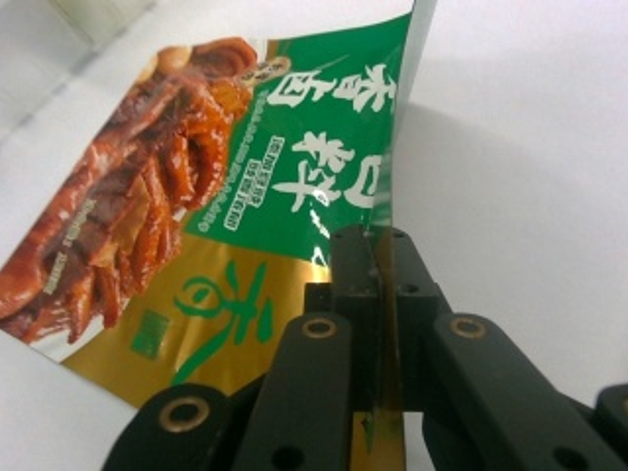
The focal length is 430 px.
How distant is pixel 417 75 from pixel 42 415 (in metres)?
0.211

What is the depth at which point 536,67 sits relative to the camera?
184 mm

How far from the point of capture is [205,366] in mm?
151

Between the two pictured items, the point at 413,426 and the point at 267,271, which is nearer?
the point at 413,426

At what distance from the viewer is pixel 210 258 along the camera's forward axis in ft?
0.539

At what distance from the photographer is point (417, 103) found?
19.0 cm

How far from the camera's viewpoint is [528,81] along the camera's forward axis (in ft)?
0.595

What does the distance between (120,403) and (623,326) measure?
0.175 meters

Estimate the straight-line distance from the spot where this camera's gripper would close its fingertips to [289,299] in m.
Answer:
0.040

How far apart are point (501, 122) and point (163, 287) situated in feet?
0.498

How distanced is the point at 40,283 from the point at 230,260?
3.36 inches

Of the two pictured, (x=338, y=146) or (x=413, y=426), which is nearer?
(x=413, y=426)

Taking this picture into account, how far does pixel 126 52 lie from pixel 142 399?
197mm

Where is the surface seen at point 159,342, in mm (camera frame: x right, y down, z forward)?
(-56, 39, 158)

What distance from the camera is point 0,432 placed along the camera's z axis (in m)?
0.166

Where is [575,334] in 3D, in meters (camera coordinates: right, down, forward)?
(0.084, 0.032, 0.134)

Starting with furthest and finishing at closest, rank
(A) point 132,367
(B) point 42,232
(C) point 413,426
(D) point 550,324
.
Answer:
(B) point 42,232 → (A) point 132,367 → (D) point 550,324 → (C) point 413,426

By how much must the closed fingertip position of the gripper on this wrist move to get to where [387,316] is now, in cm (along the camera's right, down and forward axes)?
(0.1, 0.9, -3.3)

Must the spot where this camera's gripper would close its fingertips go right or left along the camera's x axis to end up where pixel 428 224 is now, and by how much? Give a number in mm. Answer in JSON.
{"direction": "right", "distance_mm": 31}

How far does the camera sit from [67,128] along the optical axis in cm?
23.1

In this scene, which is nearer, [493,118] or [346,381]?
[346,381]

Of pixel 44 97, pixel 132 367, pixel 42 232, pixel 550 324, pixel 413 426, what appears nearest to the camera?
pixel 413 426

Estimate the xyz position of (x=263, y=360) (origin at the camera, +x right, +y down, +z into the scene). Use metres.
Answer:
(-0.016, 0.039, 0.135)

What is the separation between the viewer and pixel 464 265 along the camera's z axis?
0.497ft

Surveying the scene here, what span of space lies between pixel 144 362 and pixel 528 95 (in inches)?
7.40

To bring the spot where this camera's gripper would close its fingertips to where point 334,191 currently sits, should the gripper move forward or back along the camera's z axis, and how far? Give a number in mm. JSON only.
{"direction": "forward", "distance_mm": 46}

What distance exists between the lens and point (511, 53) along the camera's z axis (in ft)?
0.624
